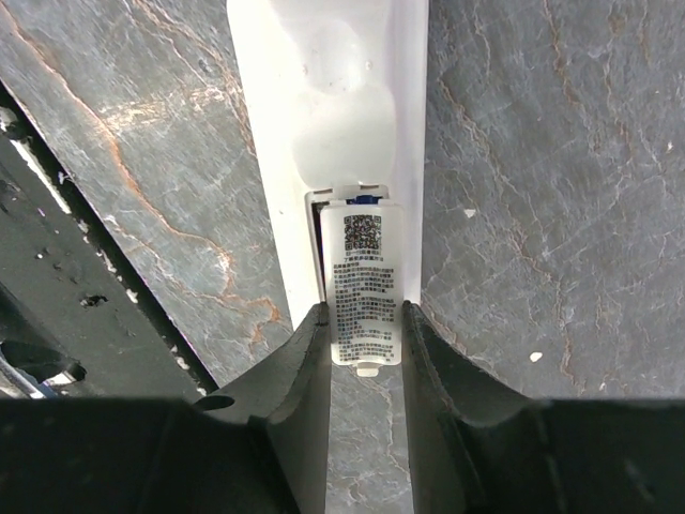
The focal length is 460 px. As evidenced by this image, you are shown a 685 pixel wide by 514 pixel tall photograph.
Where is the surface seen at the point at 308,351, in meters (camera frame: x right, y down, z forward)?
(-0.007, 0.020, 0.100)

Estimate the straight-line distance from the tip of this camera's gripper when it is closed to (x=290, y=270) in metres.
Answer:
0.029

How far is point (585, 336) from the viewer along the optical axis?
21.6 centimetres

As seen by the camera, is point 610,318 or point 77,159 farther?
point 610,318

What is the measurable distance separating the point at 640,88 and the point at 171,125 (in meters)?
0.148

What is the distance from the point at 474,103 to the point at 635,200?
0.262 ft

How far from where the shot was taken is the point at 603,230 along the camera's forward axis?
17.7 cm

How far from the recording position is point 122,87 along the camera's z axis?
13.4 cm

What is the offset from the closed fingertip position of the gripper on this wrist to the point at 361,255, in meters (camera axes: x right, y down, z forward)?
(-0.003, -0.018, -0.011)

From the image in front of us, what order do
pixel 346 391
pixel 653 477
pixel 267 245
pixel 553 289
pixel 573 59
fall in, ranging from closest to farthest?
1. pixel 653 477
2. pixel 573 59
3. pixel 267 245
4. pixel 553 289
5. pixel 346 391

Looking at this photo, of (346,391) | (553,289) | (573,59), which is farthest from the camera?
(346,391)

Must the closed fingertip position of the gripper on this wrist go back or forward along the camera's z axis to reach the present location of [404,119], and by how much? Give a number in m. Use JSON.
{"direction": "back", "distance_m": 0.024}

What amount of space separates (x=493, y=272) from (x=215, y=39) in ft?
0.430

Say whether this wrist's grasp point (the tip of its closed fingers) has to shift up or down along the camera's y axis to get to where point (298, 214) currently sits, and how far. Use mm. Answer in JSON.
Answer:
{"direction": "up", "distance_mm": 30}

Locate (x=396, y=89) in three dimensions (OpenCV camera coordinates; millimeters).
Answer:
(14, -44, 120)

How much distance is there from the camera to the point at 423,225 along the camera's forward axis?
0.557ft

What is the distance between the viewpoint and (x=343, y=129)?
0.404 ft

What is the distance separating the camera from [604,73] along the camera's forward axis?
0.138 meters

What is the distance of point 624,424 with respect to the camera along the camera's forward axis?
1.23 inches

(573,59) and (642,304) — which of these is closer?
(573,59)

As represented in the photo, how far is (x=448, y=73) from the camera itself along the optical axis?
0.136 metres

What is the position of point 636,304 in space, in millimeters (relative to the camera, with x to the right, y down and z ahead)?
(136, 22, 204)

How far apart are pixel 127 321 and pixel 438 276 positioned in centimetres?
12.5

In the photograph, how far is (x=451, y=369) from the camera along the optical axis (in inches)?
3.46

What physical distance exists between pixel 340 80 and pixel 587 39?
7.7 cm

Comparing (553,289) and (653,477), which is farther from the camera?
(553,289)
